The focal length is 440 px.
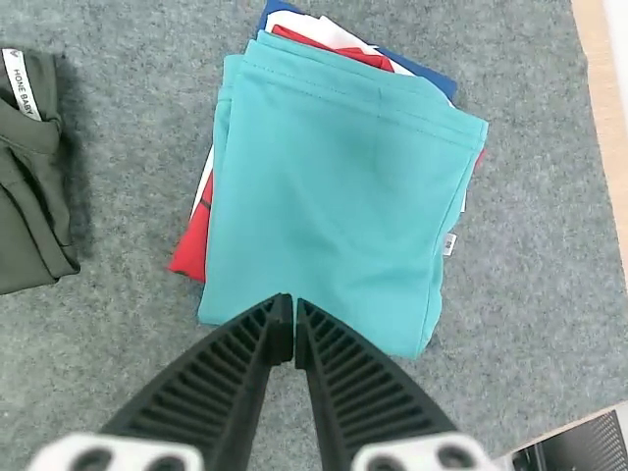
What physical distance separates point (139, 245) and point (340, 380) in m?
0.222

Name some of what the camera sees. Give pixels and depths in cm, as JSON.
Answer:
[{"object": "plain teal folded shirt", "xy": [339, 206], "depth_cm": 25.7}]

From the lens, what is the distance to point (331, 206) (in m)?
0.257

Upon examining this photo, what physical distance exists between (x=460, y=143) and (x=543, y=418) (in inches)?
9.87

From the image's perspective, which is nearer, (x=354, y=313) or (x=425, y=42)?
(x=354, y=313)

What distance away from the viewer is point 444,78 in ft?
1.075

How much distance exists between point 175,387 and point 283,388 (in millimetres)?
220

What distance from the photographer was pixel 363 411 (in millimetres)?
88

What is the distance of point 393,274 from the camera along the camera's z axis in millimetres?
259

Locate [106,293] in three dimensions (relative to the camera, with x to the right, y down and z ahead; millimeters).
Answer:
(-135, 36, 276)

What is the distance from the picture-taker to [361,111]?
0.823 ft

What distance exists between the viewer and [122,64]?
0.923 feet

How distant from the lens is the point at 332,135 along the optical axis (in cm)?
25.1

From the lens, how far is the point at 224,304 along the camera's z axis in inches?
10.40

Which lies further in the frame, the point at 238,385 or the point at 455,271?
the point at 455,271

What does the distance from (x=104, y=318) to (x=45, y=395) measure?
54mm

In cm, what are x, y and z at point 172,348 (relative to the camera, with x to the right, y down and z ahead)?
(-9.6, 7.1, 28.0)
